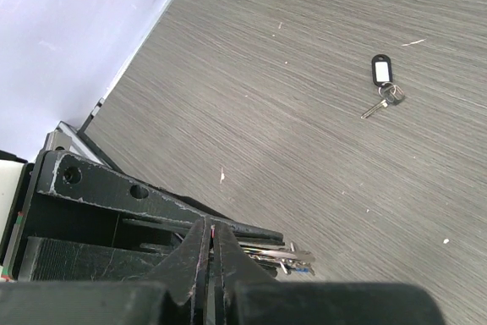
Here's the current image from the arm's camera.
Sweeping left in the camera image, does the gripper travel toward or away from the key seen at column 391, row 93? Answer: Away from
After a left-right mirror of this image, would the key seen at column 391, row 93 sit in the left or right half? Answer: Left
